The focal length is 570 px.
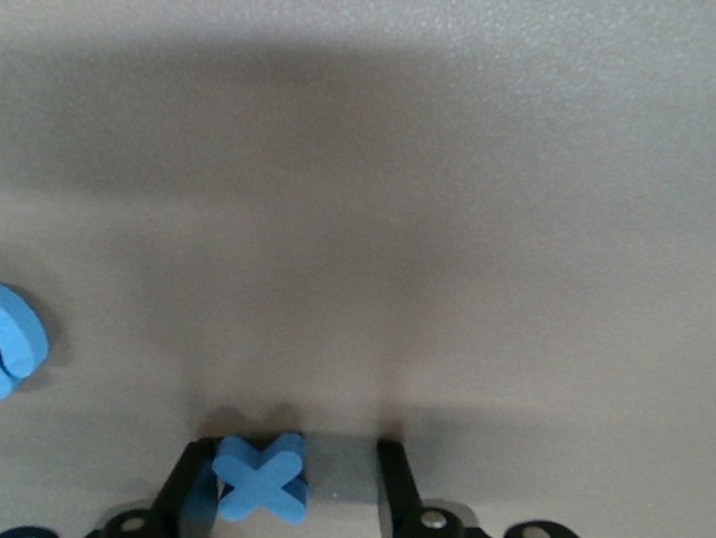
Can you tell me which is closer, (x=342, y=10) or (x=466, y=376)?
(x=342, y=10)

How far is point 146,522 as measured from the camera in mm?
114

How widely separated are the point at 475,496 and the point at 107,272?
11.5 centimetres

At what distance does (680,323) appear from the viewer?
14.0 cm

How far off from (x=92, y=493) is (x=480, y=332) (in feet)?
0.388

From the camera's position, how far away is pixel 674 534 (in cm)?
16.2

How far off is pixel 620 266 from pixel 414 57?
68 mm

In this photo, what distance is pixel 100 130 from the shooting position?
4.88 inches

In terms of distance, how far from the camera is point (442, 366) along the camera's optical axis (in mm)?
144

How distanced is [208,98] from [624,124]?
91mm

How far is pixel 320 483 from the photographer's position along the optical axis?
0.513ft

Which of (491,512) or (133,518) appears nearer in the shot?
(133,518)

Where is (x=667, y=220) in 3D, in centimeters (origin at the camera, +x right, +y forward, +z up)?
(7.0, 13.2, 1.1)

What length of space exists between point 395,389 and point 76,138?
98 mm

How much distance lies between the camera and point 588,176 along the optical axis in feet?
0.420

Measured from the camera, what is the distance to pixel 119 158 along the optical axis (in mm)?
126

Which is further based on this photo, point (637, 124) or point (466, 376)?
point (466, 376)

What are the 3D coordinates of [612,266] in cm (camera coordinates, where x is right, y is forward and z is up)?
(6.0, 13.5, 0.1)

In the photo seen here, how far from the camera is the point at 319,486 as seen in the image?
0.157 metres

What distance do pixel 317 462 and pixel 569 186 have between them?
3.76 inches

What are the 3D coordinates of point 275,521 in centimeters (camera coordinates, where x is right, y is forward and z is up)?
(-2.4, 16.1, -7.2)
